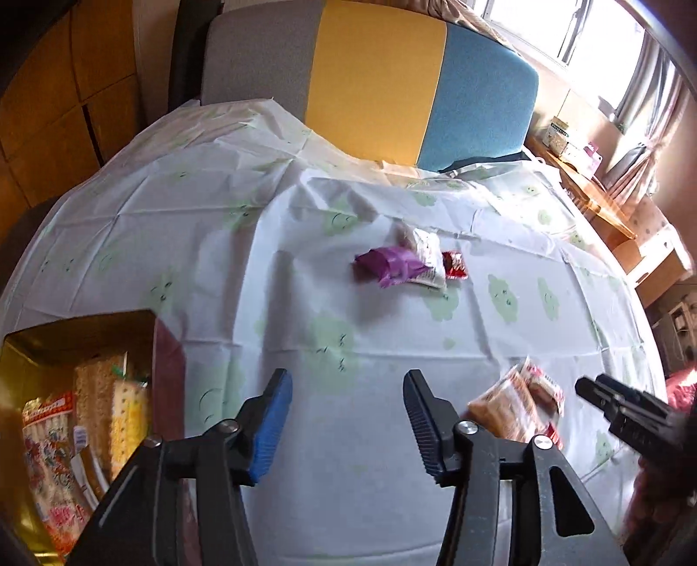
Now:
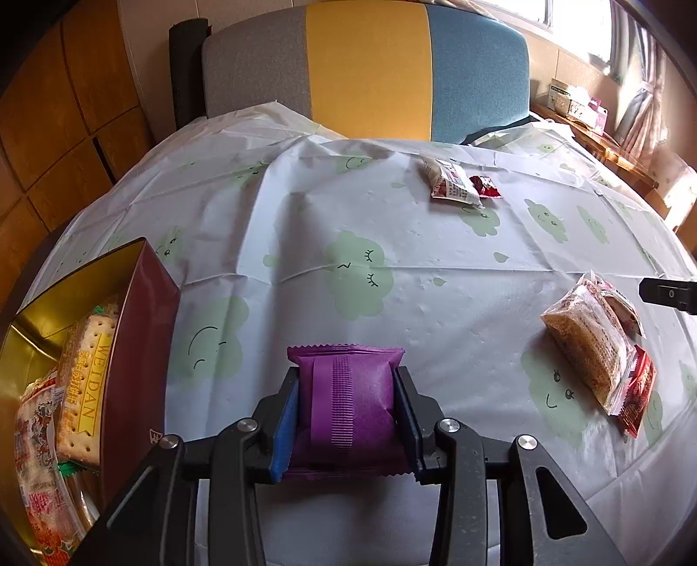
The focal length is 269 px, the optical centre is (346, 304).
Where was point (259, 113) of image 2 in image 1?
[253, 112]
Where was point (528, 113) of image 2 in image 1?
[521, 149]
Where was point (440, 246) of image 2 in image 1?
[400, 332]
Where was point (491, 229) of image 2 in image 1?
[448, 313]
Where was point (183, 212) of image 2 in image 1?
[175, 248]
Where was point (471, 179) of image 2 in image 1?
[444, 254]
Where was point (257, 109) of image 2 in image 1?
[252, 107]
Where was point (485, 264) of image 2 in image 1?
[433, 351]
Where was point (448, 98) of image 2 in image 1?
[444, 122]
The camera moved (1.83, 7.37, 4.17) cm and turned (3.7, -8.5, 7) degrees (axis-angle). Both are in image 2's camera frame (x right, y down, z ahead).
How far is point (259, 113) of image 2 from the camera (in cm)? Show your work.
In image 1: (253, 112)
Lens distortion: too large to triangulate
Estimated depth ≈ 52.0 cm
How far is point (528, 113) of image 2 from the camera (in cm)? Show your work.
In image 1: (521, 149)
Lens distortion: too large to triangulate
Estimated depth ≈ 58.7 cm
